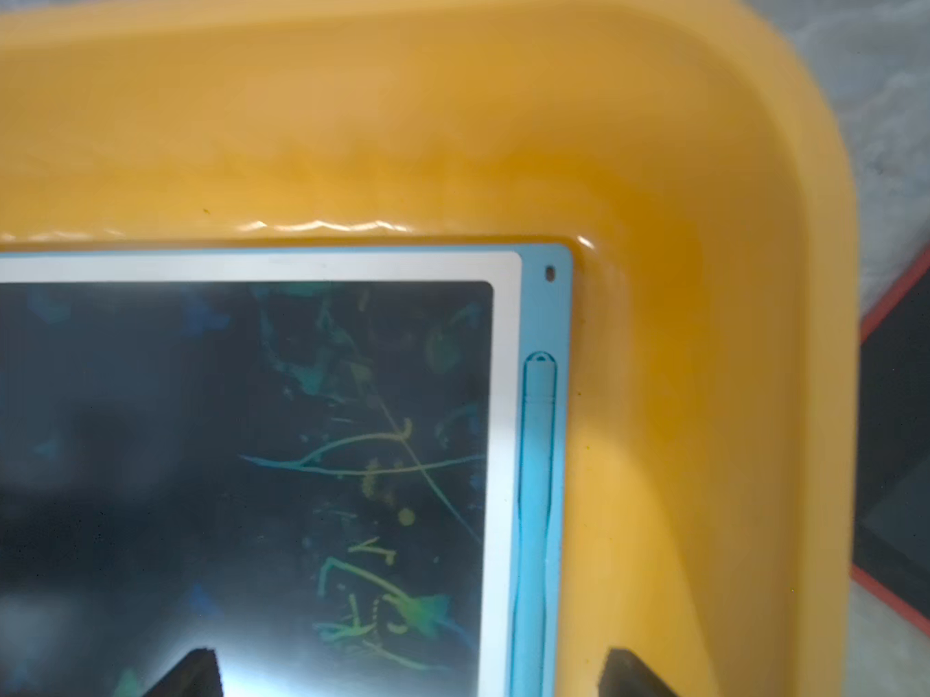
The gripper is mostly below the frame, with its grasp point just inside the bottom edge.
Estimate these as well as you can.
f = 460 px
Should the jaws be shifted right to match up with the tablet @ (240, 453)?
No.
After a 3.8 cm push forward along its pointing axis, is the end effector still shy of the tablet @ (240, 453)?
Yes.
